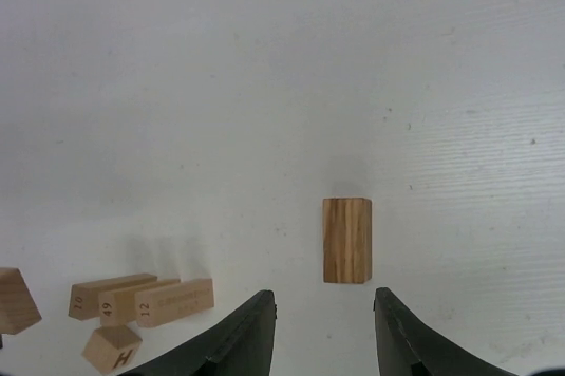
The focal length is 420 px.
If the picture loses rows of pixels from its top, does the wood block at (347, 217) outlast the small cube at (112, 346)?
No
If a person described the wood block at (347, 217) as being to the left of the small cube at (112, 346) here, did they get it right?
No
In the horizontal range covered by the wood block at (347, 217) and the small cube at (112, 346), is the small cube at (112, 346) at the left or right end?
Left
